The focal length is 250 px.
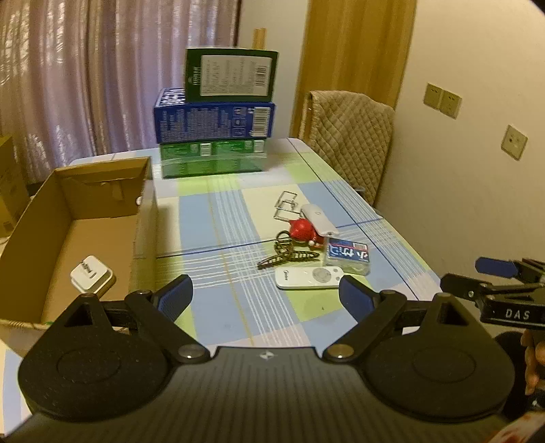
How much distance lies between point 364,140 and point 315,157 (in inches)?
11.32

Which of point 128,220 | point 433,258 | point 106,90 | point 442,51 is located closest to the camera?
point 128,220

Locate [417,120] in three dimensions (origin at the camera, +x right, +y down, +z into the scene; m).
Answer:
(0.625, -0.401, 0.870)

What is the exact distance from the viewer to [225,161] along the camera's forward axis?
2.041 feet

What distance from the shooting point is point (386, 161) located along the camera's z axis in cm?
108.4

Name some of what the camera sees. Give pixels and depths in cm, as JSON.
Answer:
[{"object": "open cardboard box", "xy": [102, 191], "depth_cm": 42.4}, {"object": "white charger plug", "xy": [91, 275], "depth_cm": 31.7}, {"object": "checked worktop", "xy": [218, 218], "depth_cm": 51.2}]

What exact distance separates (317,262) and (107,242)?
1.297 feet

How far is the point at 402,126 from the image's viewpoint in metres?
0.953

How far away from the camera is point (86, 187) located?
407mm

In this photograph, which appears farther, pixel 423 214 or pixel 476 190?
pixel 423 214

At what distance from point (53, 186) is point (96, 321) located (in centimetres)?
46.6

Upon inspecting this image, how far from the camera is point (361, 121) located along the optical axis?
0.870 m

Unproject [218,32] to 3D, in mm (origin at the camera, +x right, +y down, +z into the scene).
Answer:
(-289, -1094, 1212)

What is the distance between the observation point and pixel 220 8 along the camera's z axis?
1.106 meters

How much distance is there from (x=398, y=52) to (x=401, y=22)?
0.140m

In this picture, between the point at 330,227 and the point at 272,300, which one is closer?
the point at 272,300

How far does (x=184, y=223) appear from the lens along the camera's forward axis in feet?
1.602

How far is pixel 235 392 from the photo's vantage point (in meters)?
0.046
